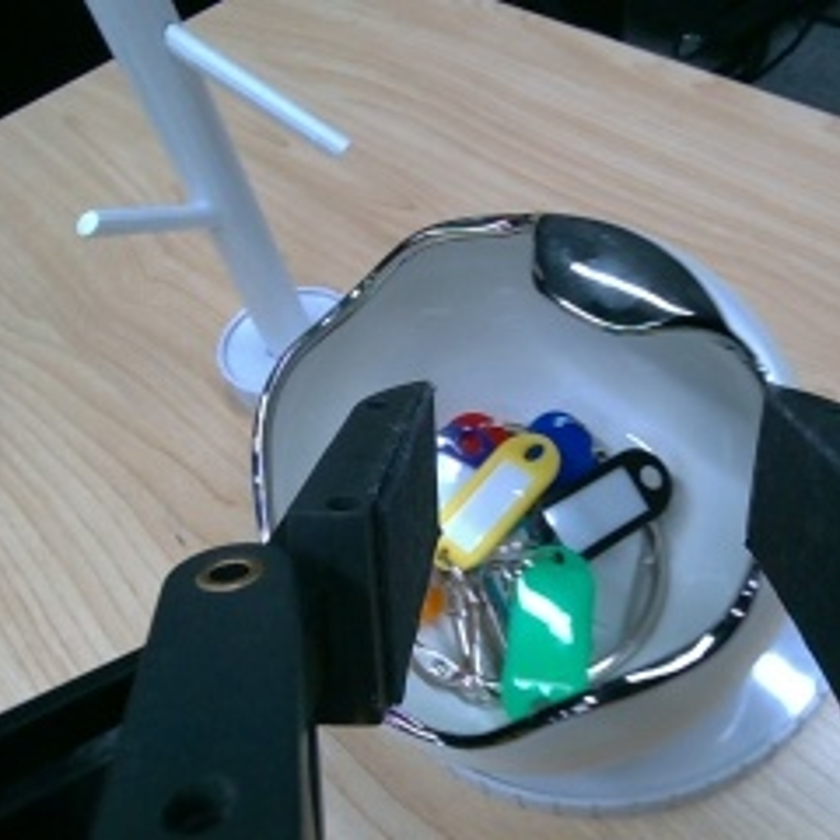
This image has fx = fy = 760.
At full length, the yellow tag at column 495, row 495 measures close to 4.5 cm.
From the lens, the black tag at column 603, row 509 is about 21.2 cm away.
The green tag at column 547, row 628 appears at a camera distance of 18.9 cm.
